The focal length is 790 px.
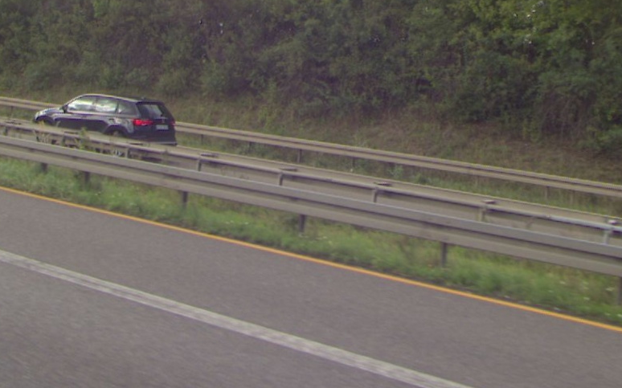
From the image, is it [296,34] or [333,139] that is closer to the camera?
[333,139]

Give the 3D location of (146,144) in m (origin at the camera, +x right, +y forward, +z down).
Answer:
(-3.72, 17.69, -1.07)

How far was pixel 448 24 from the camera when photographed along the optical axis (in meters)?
27.9

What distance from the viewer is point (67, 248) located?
7913mm

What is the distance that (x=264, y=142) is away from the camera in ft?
89.3

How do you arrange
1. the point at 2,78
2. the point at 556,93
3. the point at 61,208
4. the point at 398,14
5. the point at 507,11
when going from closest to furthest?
the point at 61,208 → the point at 556,93 → the point at 507,11 → the point at 398,14 → the point at 2,78

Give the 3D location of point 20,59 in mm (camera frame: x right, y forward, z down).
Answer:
(-13693, 36337, -6090)

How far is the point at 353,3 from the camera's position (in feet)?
103

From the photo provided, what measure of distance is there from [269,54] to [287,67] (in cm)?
86

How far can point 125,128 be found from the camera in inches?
793

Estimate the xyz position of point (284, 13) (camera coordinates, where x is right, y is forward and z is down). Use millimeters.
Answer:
(-1101, 31015, -6922)

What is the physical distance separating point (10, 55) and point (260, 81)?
14.3m

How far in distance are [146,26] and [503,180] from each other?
17360mm

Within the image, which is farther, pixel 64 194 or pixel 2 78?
pixel 2 78

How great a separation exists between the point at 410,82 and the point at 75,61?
15.8 m

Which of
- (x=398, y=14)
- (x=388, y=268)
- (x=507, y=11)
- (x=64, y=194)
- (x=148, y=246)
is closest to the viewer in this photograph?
(x=148, y=246)

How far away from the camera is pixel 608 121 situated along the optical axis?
981 inches

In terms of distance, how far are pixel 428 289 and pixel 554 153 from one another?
1731cm

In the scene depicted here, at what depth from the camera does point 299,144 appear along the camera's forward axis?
84.8 feet

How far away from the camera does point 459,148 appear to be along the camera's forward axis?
1017 inches

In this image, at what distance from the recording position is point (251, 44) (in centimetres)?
3095

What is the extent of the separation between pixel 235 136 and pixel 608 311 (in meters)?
19.6

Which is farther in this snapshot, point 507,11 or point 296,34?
point 296,34
